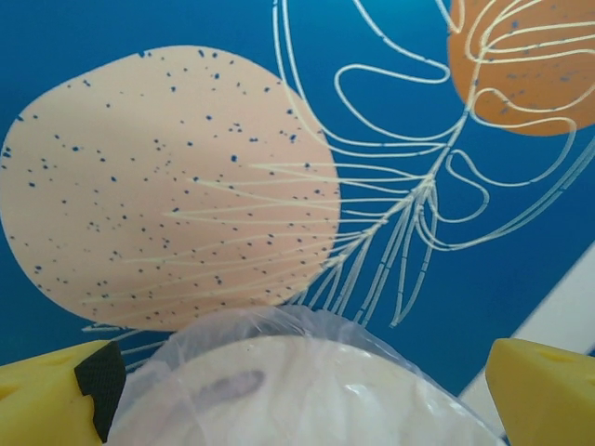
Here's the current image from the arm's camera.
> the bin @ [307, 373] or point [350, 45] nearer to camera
Should be point [350, 45].
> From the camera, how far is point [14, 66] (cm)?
14.3 centimeters from the camera.
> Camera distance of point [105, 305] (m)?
Its depth is about 0.209 meters.
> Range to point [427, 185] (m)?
Approximately 0.220 meters.
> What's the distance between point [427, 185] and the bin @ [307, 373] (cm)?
I get 13.8 centimeters.
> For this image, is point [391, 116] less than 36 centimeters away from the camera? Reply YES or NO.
YES
